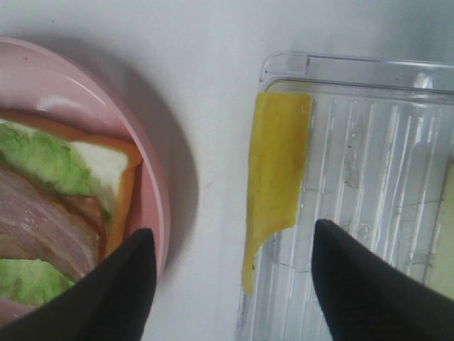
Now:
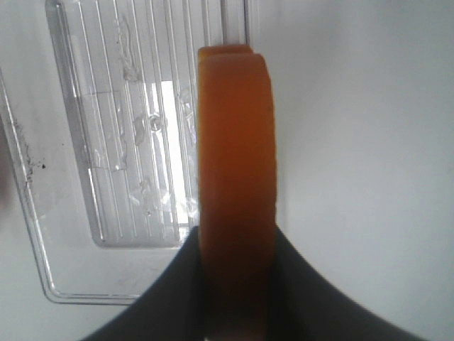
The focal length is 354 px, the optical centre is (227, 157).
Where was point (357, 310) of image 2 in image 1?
on the gripper
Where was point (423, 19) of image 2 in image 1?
out of view
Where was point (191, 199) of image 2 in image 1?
hidden
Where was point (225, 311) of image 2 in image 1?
moved
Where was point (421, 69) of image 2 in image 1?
out of view
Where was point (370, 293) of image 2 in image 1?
out of view
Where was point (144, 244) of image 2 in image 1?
out of view
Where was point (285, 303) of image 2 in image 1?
on the gripper
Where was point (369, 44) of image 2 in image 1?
out of view
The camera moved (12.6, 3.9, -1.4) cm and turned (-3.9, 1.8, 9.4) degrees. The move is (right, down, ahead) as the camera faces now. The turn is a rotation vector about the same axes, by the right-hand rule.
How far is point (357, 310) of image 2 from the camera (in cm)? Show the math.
Same point in image 1: it moves with the camera, so can't triangulate
Depth by eye ≈ 6.8 cm
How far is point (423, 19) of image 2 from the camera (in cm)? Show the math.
Same point in image 1: out of view, so can't triangulate
Depth by eye ≈ 19.8 cm
